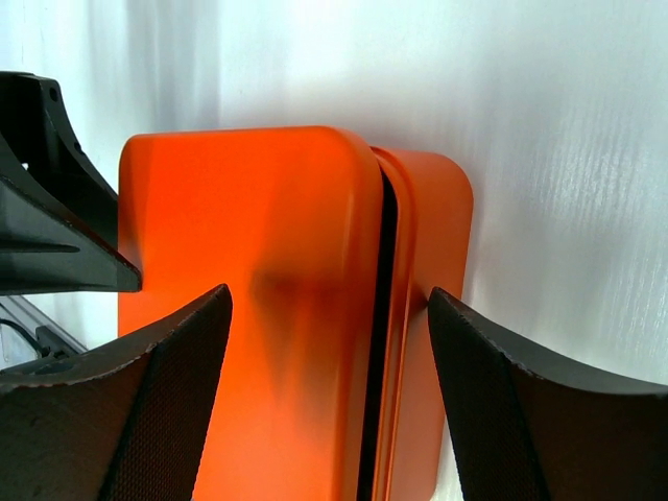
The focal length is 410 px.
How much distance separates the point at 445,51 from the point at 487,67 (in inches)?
0.79

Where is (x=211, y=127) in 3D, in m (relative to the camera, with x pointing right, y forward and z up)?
(-0.082, 0.270, 0.081)

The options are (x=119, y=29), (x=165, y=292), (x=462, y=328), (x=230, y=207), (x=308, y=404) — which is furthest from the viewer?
(x=119, y=29)

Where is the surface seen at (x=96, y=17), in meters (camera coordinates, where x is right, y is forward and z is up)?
(-0.203, 0.344, 0.198)

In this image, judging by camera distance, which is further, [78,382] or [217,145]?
[217,145]

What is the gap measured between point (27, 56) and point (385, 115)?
472 mm

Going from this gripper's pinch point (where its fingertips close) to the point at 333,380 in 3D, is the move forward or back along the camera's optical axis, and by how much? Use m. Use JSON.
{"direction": "back", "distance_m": 0.018}

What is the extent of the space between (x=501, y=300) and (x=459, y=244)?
0.030m

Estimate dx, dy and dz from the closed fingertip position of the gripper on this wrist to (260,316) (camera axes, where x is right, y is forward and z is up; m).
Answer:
(-0.025, 0.004, -0.007)

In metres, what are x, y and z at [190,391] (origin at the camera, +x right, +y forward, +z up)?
(-0.039, 0.109, -0.038)

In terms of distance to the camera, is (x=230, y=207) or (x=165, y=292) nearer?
(x=230, y=207)

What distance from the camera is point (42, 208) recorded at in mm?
196

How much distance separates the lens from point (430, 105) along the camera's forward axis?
0.176 m

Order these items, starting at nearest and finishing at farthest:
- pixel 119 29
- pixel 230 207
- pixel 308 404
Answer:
pixel 308 404
pixel 230 207
pixel 119 29

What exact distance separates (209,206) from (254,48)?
0.117 m

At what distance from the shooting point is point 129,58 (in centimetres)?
32.0

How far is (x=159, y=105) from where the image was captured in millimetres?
304

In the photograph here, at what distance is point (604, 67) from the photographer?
0.136 m

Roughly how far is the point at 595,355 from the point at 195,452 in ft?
0.464

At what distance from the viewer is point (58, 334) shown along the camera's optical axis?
51.7 cm

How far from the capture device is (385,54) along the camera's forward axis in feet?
0.608

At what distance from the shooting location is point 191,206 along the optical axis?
18.1 centimetres

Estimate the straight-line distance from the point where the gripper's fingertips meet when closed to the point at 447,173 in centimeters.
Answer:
6.6

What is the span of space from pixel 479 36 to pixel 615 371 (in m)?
0.136

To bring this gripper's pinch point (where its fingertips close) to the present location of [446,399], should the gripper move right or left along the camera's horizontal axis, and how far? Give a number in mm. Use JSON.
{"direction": "right", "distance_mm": 37}

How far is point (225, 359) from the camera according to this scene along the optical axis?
170 millimetres

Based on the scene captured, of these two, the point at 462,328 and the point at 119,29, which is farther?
the point at 119,29
